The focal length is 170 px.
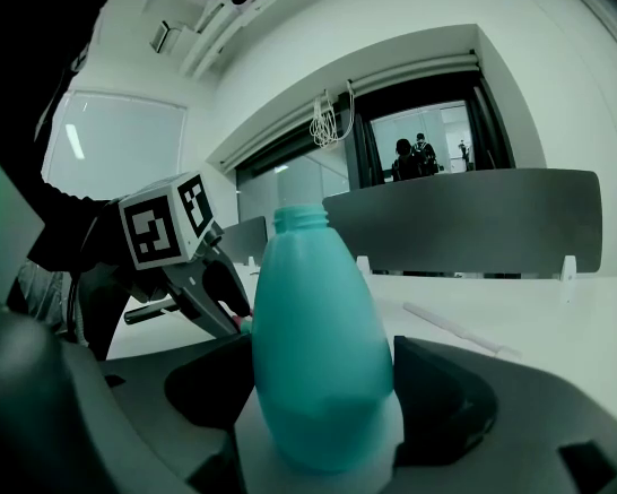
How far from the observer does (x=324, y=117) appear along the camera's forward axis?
86.3 centimetres

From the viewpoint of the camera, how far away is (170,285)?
0.454 ft

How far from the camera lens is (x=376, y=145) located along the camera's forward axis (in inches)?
40.25

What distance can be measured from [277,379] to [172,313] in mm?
389

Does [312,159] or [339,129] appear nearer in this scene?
[339,129]

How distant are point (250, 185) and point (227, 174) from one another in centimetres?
27.4

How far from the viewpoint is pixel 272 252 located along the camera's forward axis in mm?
76

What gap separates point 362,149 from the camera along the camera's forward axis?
0.859m

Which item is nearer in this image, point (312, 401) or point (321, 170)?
point (312, 401)

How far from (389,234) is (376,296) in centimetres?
19.0

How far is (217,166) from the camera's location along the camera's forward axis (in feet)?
5.226

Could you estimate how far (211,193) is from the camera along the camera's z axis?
159.1 cm

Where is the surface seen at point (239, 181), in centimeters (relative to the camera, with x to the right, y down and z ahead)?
(-79.0, -74.0, 182.3)

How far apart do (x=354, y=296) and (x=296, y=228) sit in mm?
38

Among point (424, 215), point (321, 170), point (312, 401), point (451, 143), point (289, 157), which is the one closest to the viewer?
point (312, 401)

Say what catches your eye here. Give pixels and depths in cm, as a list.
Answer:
- bottle (320, 302): 6.2 cm

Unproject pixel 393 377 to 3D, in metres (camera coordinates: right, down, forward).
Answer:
(0.041, 0.064, 0.064)

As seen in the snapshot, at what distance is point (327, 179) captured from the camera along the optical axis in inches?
51.37
